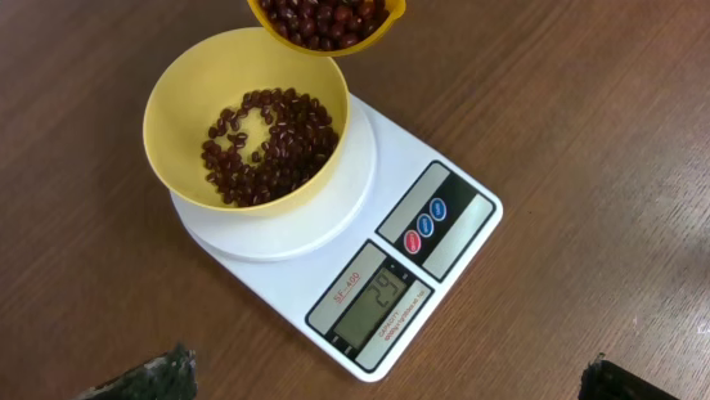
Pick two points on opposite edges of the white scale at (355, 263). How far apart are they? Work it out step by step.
True size: about 15.0 cm
Opposite edges: (266, 301), (399, 127)
Apparent size = sqrt((399 - 266)^2 + (301 - 127)^2) = 219 px
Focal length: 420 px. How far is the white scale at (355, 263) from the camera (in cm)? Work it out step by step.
Depth = focal length * true size / apparent size = 420 * 15.0 / 219 = 28.8 cm
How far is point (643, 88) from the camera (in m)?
0.330
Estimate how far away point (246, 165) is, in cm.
27.4
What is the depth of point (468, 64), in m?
0.342
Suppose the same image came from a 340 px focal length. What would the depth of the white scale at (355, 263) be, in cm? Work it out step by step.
Depth = focal length * true size / apparent size = 340 * 15.0 / 219 = 23.3 cm
